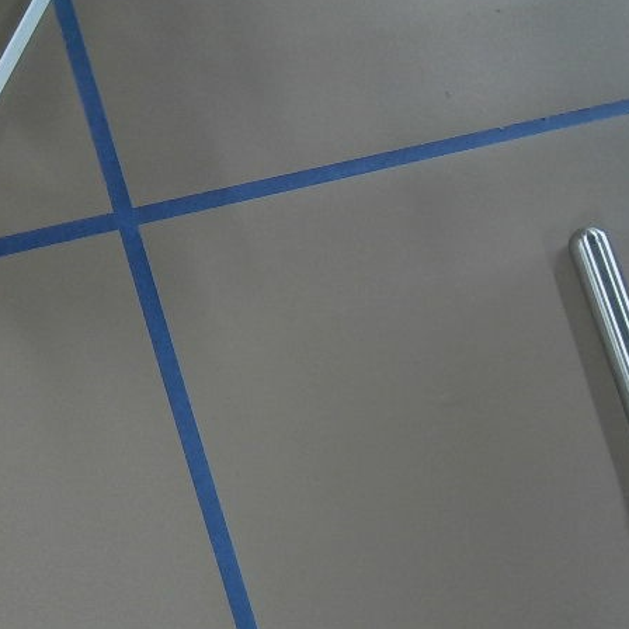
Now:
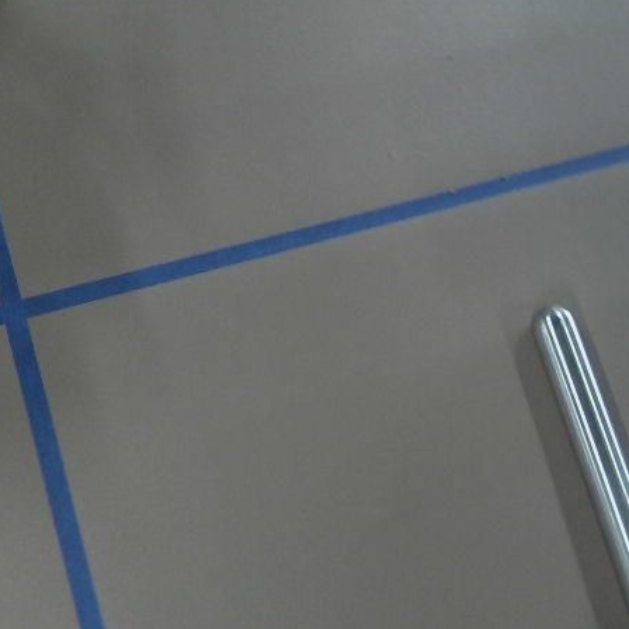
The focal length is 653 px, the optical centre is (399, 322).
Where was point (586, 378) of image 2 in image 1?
[616, 286]
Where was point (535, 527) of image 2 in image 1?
[571, 415]
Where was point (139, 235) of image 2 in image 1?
[234, 154]
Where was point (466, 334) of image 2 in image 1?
[513, 251]
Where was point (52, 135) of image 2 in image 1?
[155, 63]
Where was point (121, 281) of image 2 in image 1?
[219, 195]
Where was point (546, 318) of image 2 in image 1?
[583, 236]
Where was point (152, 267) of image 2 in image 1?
[245, 183]
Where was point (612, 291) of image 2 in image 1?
out of view
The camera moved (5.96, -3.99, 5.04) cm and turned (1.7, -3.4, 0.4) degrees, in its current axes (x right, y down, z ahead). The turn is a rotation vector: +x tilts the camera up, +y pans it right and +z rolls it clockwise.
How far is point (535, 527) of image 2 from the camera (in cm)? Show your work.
Same point in image 1: (571, 415)
Lens distortion: small
Corrected for the turn = (571, 415) rotated by (-1.7, 3.4, -0.4) degrees = (615, 435)
Shift in y = 435 − 527 = -92 px
Pixels from centre = 435 − 322 = 113 px
Depth = (focal length × move down − pixels from centre × move ahead) ÷ shift = (653 × (-3.99) − 113 × 5.04) ÷ (-92) = (-2605.47 − 569.52) ÷ (-92) = -3174.99 ÷ (-92) = 34.5 cm
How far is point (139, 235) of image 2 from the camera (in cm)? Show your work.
Same point in image 1: (234, 154)
Lens distortion: small
Corrected for the turn = (234, 154) rotated by (-1.7, 3.4, -0.4) degrees = (275, 178)
Shift in x = 275 − 139 = 136 px
Pixels from centre = 275 − 399 = -124 px
Depth = (focal length × move right − pixels from centre × move ahead) ÷ shift = (653 × 5.96 − (-124) × 5.04) ÷ 136 = (3891.88 − (-624.96)) ÷ 136 = 4516.84 ÷ 136 = 33.2 cm
